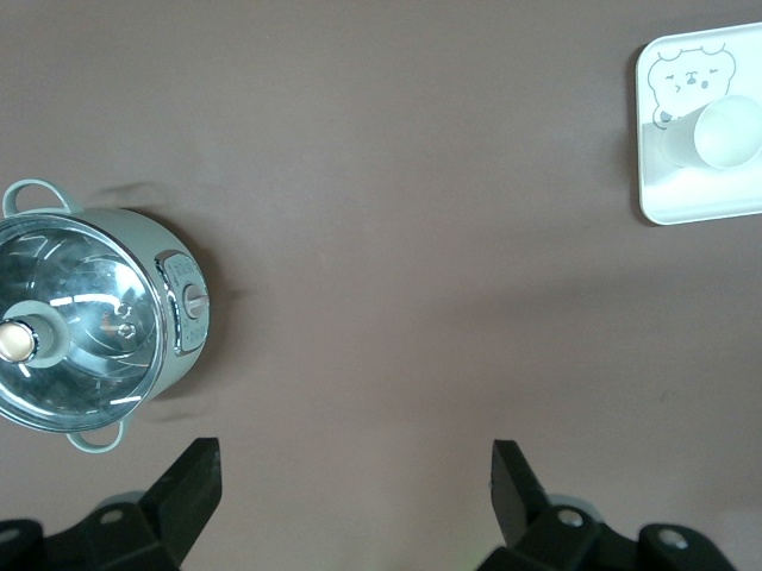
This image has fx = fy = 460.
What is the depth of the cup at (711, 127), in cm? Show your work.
Actual size ≈ 7.1 cm
Endpoints: (711, 102), (711, 168)
Size in the image = 168 − 102 = 66 px
Distance = focal length × actual size / size in the image = 460 × 7.1 / 66 = 49.5 cm
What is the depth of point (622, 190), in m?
0.579
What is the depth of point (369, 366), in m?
0.627
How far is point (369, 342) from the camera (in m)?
0.620
